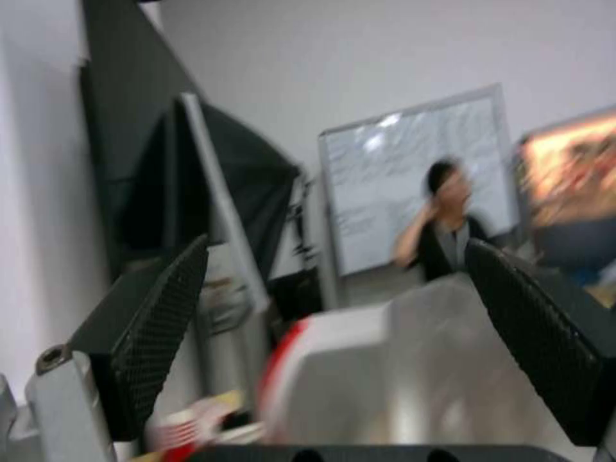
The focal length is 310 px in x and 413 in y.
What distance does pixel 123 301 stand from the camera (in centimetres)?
8.2

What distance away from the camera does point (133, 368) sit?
0.241 feet

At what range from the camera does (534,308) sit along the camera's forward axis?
0.083 m

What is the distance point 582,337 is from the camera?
6.9 centimetres

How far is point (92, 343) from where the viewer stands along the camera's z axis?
70 millimetres

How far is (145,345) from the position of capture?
79 mm

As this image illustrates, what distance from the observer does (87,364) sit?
0.067 m

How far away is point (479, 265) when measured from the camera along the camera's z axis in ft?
0.369

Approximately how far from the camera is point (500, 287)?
9.9 cm

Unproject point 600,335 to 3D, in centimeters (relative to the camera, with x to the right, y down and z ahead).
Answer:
(6.6, 1.7, 6.9)

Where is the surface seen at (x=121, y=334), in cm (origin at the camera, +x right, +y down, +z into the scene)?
(-4.3, 1.7, 7.2)

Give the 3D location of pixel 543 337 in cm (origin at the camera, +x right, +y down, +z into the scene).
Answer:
(6.1, 2.0, 8.0)
